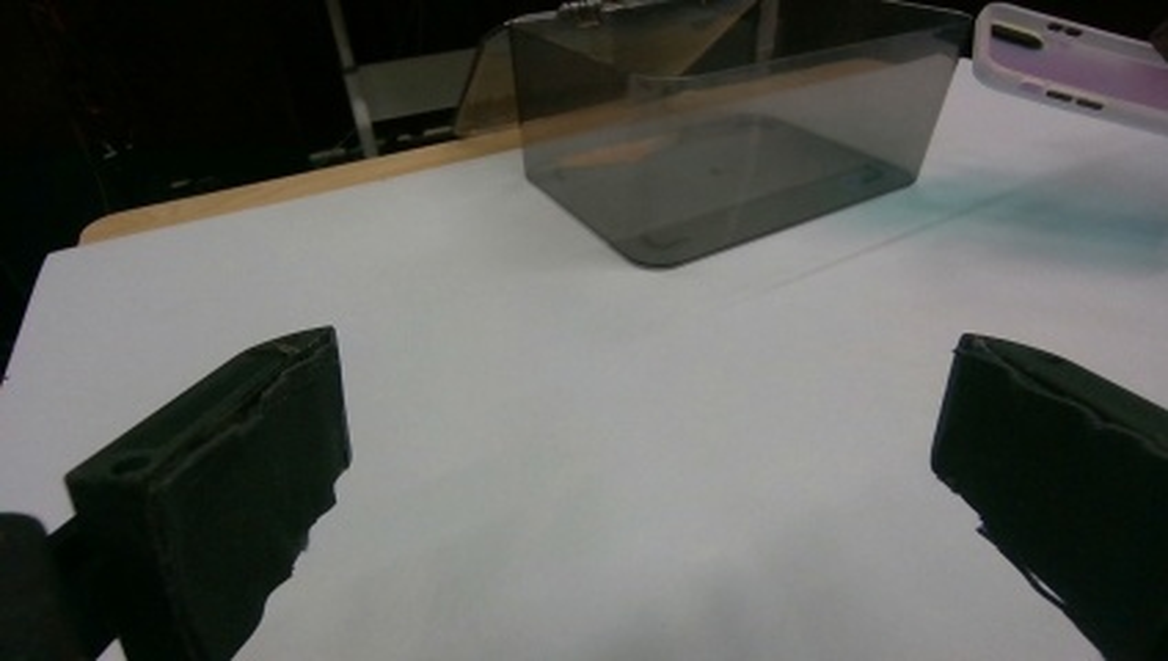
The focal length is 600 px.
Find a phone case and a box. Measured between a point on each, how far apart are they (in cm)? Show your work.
Phone case: pixel (1092, 72), depth ≈ 29.1 cm
Box: pixel (731, 117), depth ≈ 28.4 cm
Difference in the image plane ≈ 18.0 cm
Depth difference = 29.1 - 28.4 = 0.7 cm
Distance = √(difference in the image plane² + depth difference²) = √(18.0² + 0.7²) = 18.0 cm
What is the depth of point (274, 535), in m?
0.07
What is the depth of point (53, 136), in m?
1.08
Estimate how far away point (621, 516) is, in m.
0.20
